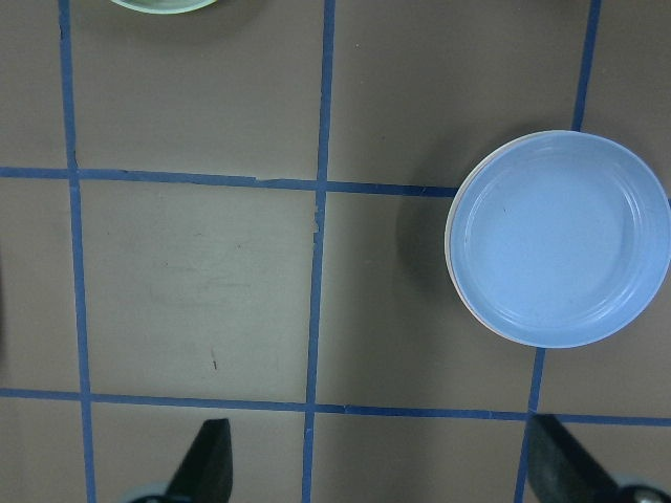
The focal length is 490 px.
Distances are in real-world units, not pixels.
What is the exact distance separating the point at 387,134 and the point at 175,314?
11.11 inches

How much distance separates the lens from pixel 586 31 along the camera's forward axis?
44.9cm

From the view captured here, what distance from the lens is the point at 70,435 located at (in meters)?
0.533

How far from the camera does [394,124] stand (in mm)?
466

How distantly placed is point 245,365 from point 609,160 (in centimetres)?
41.1

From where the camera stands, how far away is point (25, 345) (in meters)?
0.510

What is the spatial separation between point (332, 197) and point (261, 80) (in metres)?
0.129

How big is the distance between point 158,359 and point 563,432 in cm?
46.2

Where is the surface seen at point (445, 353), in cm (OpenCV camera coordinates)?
(11.3, 10.6, 51.6)

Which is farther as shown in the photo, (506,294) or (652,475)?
(652,475)

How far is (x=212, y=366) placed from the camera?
0.517 meters

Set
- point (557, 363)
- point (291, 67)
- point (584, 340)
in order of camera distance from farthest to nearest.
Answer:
point (557, 363) > point (584, 340) > point (291, 67)

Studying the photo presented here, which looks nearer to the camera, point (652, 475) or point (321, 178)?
point (321, 178)

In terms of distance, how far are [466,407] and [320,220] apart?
25.8 cm

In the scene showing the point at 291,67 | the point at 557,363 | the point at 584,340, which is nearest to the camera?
the point at 291,67

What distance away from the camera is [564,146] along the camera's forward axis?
45.0cm

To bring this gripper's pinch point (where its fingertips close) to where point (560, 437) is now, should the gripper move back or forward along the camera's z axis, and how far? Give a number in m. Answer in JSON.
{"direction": "back", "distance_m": 0.030}

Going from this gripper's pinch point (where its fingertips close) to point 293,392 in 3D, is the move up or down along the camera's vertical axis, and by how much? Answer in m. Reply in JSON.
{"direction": "down", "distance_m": 0.092}

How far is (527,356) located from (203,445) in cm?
45.9

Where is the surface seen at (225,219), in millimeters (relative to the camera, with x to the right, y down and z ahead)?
(-111, -34, 483)

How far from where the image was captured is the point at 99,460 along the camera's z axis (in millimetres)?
540

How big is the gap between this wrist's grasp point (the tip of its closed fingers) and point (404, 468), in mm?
430

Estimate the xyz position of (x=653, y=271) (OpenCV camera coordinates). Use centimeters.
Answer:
(30.5, 1.8, 46.9)

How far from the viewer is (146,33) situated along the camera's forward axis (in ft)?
1.463

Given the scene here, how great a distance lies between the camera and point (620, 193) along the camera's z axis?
464mm

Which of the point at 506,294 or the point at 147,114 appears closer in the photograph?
the point at 147,114

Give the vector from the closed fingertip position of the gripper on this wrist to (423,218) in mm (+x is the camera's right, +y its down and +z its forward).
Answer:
(72, -92, 325)
